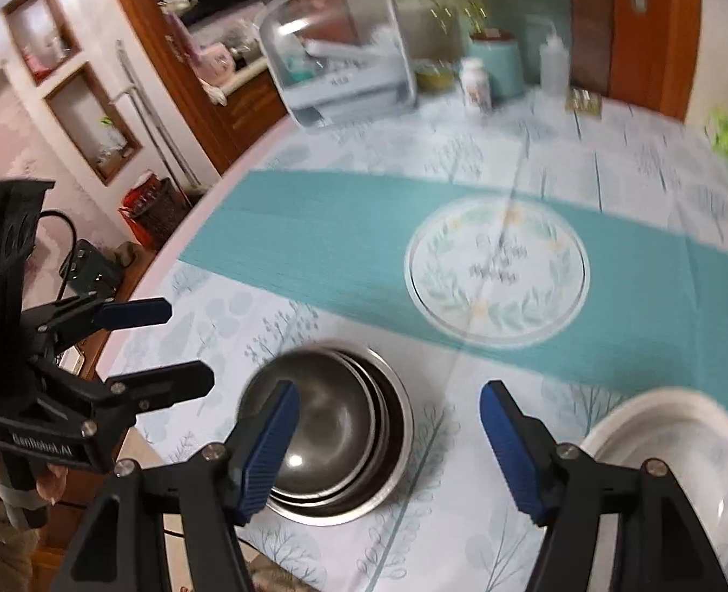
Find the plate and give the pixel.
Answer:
(670,445)

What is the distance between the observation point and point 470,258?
0.343 meters

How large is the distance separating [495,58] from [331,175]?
0.368m

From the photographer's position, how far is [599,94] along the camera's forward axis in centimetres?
48.6

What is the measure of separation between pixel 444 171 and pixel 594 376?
1.090ft

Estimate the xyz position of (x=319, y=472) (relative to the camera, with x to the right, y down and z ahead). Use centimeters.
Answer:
(-3.2, 12.0, 20.3)

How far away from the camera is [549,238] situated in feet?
1.073

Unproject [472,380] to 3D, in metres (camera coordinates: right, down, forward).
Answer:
(0.095, 0.074, 0.273)

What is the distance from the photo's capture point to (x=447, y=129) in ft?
1.633

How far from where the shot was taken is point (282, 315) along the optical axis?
376mm

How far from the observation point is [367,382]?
0.232 meters

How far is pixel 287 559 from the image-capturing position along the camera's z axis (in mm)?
223

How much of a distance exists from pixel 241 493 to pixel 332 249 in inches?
14.10

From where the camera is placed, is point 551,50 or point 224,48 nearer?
point 551,50

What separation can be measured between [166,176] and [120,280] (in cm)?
55.2

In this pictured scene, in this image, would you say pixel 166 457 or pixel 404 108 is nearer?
pixel 166 457

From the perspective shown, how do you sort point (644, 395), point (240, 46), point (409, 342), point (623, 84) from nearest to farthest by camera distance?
point (644, 395) < point (409, 342) < point (623, 84) < point (240, 46)

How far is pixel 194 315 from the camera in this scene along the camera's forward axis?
1.384 ft
